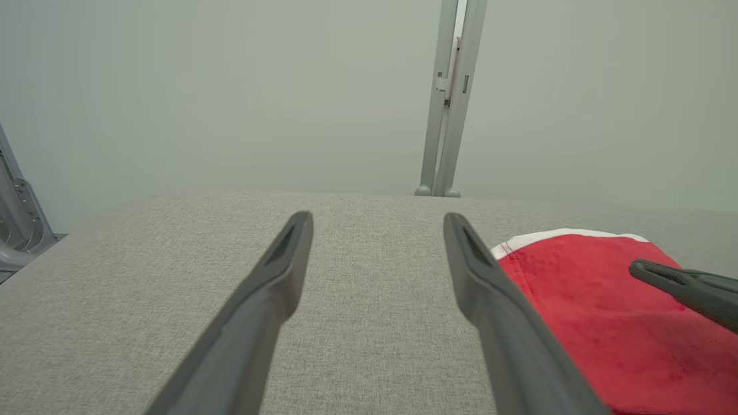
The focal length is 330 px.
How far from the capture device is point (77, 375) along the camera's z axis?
0.21 meters

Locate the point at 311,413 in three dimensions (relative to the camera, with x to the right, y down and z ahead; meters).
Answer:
(-0.036, 0.128, 0.202)

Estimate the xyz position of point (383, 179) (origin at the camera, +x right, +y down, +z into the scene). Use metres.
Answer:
(0.036, -0.070, 0.796)

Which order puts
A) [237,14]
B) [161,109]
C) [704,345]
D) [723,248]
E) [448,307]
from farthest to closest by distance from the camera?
[161,109], [237,14], [723,248], [448,307], [704,345]

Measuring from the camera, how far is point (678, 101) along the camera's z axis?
69.2cm

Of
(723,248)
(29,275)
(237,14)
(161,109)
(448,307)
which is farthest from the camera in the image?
(161,109)

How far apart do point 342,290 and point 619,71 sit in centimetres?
74.9

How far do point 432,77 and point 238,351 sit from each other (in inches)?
27.95

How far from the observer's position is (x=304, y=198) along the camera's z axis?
1.482 ft

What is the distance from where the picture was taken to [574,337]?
215 mm

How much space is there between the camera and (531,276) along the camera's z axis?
0.26m

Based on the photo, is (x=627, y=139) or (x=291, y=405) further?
(x=627, y=139)

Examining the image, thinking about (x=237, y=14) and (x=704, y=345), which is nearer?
(x=704, y=345)

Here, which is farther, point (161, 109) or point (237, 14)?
point (161, 109)

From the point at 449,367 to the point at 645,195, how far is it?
2.842 ft

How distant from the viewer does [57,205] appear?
81.3cm

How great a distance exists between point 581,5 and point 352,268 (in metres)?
0.68

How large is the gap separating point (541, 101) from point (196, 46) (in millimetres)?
725

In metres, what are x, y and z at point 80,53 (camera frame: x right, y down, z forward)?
(-0.595, -0.318, 0.644)

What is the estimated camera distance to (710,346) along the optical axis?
0.19 meters

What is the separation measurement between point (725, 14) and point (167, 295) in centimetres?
105.9

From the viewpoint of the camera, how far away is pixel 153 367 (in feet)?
0.73

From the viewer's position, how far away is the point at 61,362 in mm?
223
